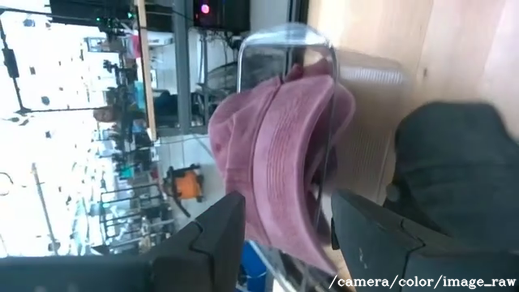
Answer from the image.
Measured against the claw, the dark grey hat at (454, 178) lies right.
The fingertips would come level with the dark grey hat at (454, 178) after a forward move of five centimetres.
